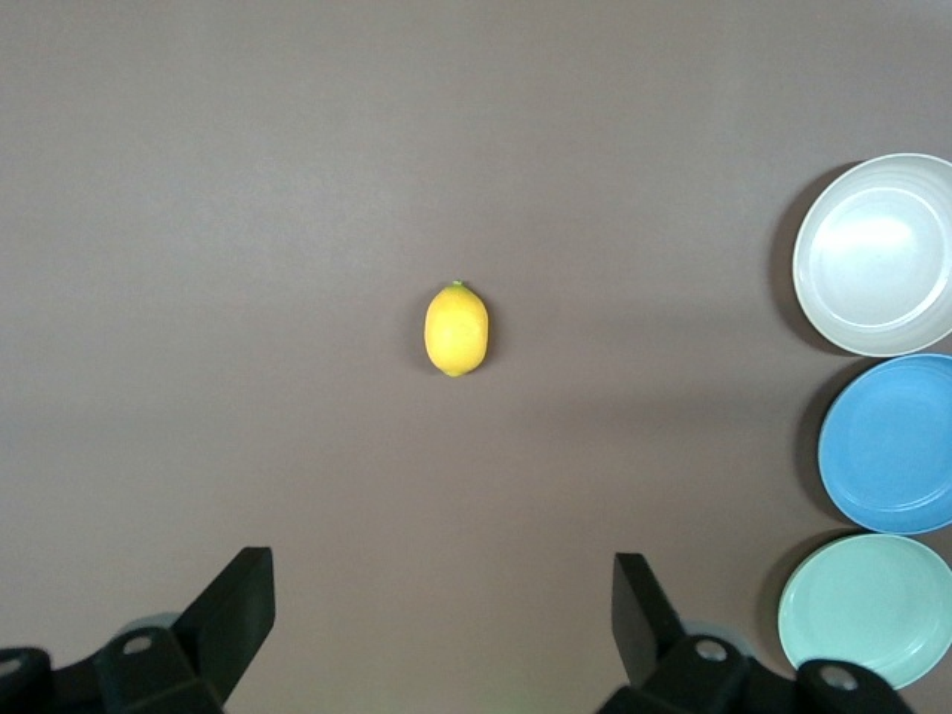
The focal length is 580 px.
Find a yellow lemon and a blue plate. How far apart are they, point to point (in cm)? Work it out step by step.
Yellow lemon: pixel (454, 329), depth ~ 54.3 cm
Blue plate: pixel (893, 442), depth ~ 61.6 cm
Gap in the image plane ~ 48.4 cm
Depth gap = 61.6 - 54.3 = 7.3 cm
Total distance = sqrt(gap in the image plane**2 + depth gap**2) = sqrt(48.4**2 + 7.3**2) = 48.9 cm
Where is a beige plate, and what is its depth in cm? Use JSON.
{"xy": [879, 253], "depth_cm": 57.8}
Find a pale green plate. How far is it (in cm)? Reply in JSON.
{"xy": [870, 610], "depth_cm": 64.4}
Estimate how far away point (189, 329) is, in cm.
60.3
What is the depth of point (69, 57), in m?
0.56
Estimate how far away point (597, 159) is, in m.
0.57
